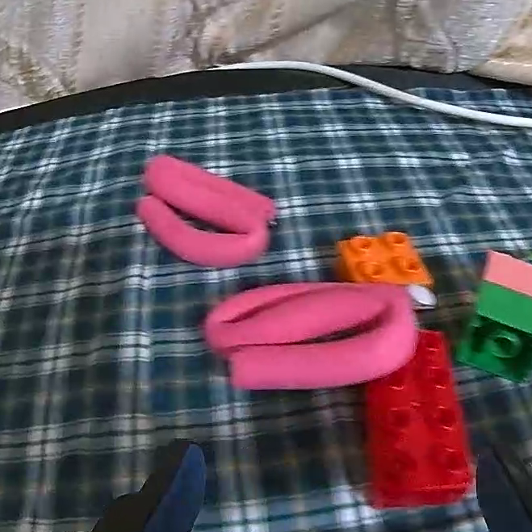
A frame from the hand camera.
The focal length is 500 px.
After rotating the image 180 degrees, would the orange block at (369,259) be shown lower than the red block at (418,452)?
yes

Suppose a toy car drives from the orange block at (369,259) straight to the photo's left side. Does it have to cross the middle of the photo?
yes

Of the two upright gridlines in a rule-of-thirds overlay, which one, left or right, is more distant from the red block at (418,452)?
left

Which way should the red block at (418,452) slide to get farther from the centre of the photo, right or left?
right

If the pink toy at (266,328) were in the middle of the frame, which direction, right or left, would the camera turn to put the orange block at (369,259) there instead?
right

